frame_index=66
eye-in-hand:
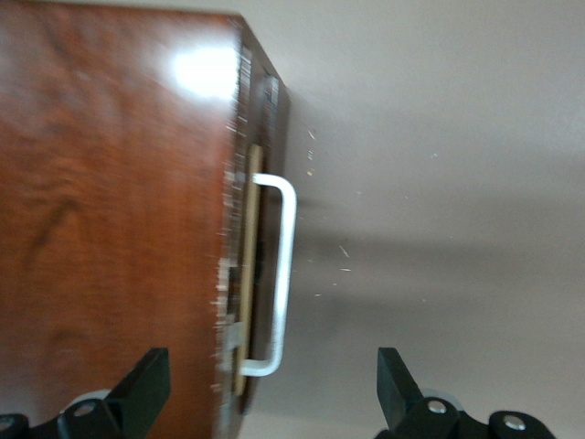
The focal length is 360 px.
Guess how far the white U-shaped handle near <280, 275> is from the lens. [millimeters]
284
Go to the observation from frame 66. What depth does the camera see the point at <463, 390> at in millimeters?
449
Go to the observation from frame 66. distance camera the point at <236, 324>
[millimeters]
247
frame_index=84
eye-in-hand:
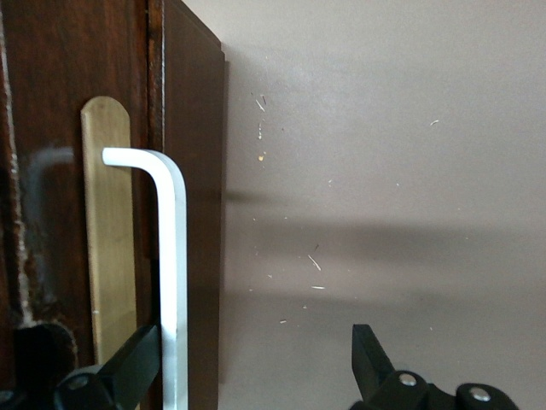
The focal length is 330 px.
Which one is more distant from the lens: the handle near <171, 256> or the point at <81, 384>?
handle near <171, 256>
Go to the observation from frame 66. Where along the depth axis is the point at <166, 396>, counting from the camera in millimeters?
149
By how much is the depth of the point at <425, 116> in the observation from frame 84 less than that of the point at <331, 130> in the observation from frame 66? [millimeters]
143
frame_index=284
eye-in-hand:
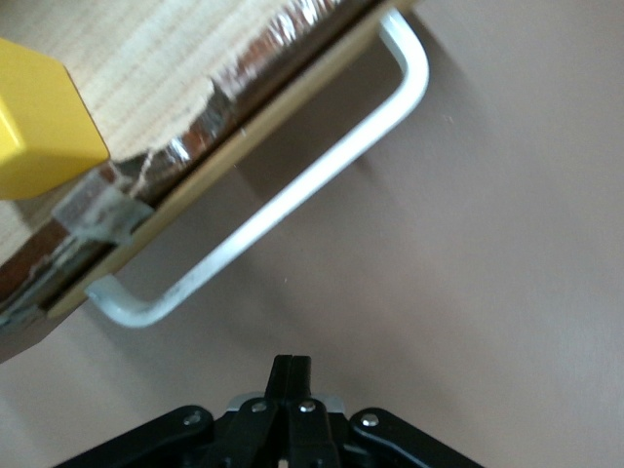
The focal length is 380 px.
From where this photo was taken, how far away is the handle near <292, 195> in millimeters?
148
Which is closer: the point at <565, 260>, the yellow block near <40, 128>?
yellow block near <40, 128>
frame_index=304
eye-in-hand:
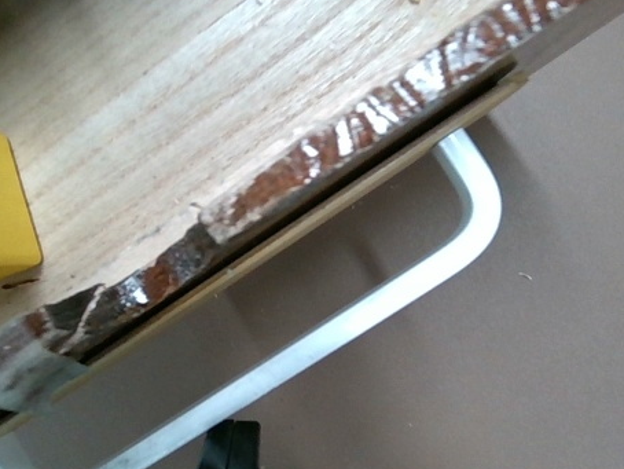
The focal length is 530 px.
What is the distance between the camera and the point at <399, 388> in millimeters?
284
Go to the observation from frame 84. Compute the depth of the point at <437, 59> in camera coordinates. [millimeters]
251
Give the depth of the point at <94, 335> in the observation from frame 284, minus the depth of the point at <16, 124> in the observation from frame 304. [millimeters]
151
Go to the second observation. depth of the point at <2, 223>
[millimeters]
100
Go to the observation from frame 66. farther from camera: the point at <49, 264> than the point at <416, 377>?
no
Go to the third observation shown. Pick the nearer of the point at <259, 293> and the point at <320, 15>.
point at <320, 15>
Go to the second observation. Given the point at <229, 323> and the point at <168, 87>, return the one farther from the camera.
point at <229, 323>
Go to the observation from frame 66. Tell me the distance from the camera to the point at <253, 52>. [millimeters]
215
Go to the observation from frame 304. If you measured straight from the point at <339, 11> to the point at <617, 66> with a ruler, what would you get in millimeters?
182
